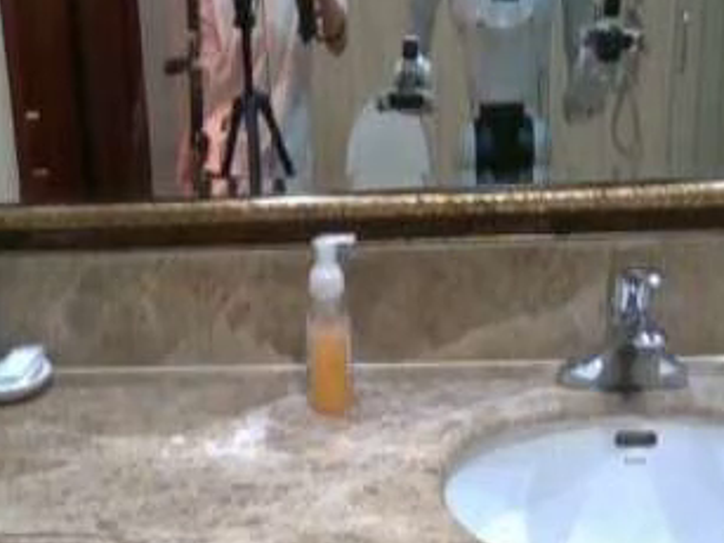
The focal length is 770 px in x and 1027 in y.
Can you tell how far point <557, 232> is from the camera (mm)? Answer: 934 millimetres
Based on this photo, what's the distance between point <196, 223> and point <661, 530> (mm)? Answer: 591 millimetres
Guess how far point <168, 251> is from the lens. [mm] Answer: 969 millimetres
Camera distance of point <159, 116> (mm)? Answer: 2298 millimetres
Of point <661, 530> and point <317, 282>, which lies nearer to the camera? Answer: point <661, 530>
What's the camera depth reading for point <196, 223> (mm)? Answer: 958 millimetres
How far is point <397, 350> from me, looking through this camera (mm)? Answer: 970 millimetres
